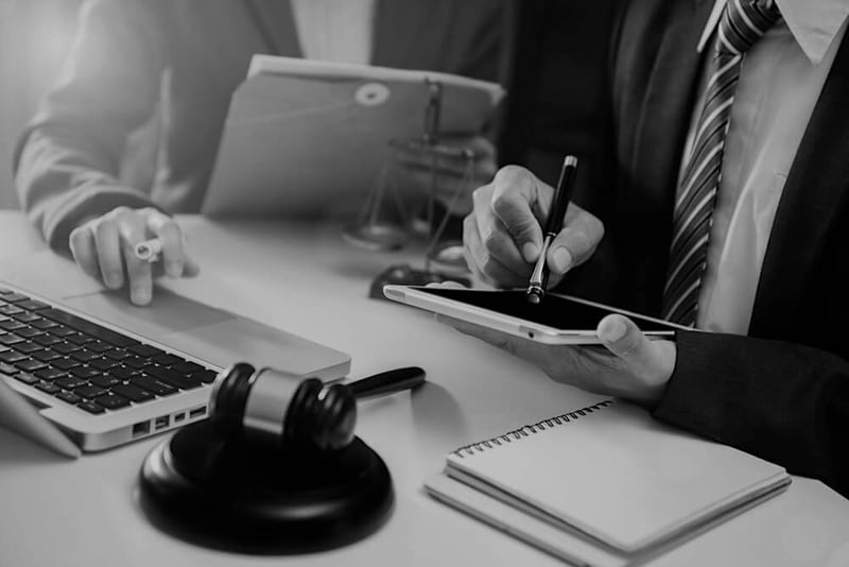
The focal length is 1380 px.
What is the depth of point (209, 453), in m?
0.722
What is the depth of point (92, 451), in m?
0.768
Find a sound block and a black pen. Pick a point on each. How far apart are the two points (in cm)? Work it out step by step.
Sound block: pixel (262, 494), depth: about 69.5 cm
Black pen: pixel (553, 227), depth: about 102.1 cm
Difference across the image: about 23.1 cm
Depth difference = 102.1 - 69.5 = 32.6 cm
Total distance = sqrt(difference across the image^2 + depth difference^2) = sqrt(23.1^2 + 32.6^2) = 40.0 cm
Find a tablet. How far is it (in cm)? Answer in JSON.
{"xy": [525, 313], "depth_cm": 86.5}
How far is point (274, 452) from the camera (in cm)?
72.4
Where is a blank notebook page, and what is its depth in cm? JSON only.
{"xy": [619, 475], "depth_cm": 77.4}
